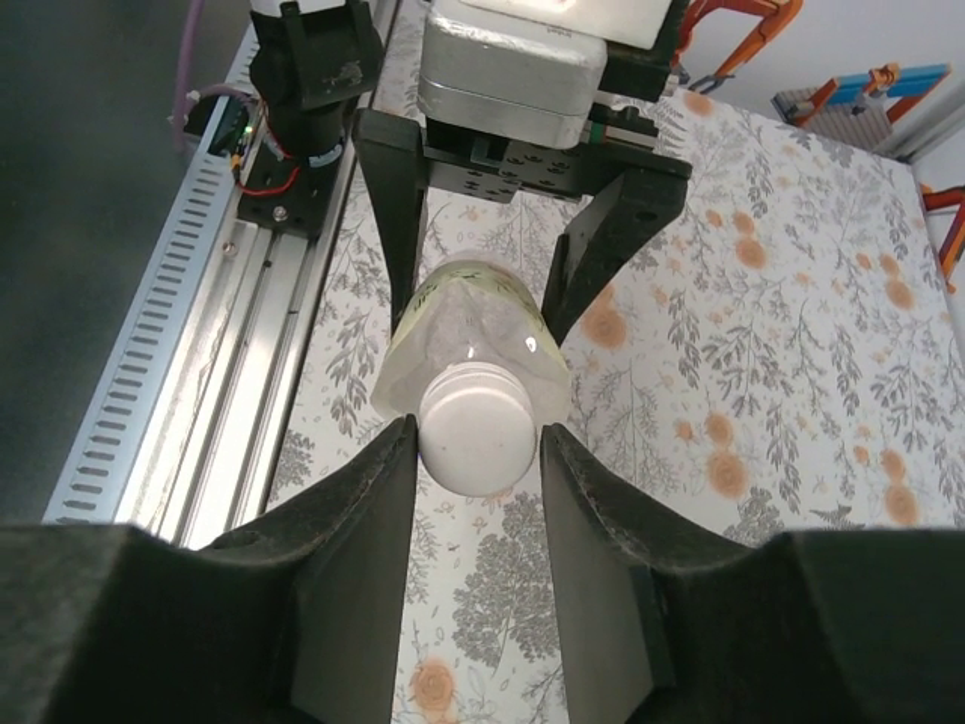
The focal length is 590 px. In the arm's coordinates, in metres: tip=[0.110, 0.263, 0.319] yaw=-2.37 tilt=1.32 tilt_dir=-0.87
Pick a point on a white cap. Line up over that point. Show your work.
White cap: pixel (477, 426)
Spot straight below the gripper: (478, 435)
Error right in the image ≈ -0.002 m
Error up in the image ≈ 0.001 m
Image right, in the arm's axes = (cos(yaw), sin(yaw)) = (cos(-2.37), sin(-2.37)) = (-0.717, -0.697)
Image up, in the arm's axes = (-sin(yaw), cos(yaw)) = (0.697, -0.717)
Move = error right * image right + error up * image up = -0.002 * (-0.717, -0.697) + 0.001 * (0.697, -0.717) = (0.002, 0.001) m
New position = tip + move = (0.110, 0.263) + (0.002, 0.001) = (0.112, 0.264) m
Distance to move = sqrt(0.002^2 + 0.001^2) = 0.002 m
Lined up to begin with (within 0.02 m)? 0.002 < 0.02, so yes
